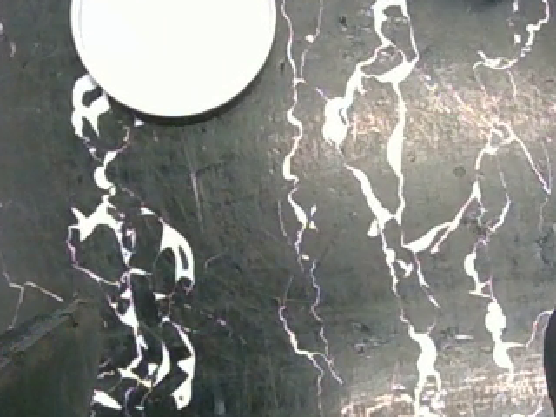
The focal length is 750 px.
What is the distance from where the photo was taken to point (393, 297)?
323mm

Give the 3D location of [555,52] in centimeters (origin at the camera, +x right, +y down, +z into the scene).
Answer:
(12.4, -6.9, 32.8)

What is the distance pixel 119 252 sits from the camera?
0.33m

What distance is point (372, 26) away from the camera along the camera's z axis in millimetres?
331

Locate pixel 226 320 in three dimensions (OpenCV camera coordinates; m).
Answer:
(-0.021, 0.048, 0.324)

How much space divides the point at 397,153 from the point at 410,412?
0.11m

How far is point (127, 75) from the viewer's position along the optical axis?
32.7 centimetres

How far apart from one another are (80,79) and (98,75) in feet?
0.04

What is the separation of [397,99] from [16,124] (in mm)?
164

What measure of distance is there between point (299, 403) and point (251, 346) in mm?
32

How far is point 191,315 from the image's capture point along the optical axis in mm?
324

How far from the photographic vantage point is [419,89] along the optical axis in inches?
12.93

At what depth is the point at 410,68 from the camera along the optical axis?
329 mm

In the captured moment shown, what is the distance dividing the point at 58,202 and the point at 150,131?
0.163 feet

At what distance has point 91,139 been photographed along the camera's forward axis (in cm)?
33.0

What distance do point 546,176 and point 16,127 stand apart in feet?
0.76

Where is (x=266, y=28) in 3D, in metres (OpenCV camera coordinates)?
(-0.004, -0.077, 0.326)

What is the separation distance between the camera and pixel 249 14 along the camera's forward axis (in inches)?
12.87
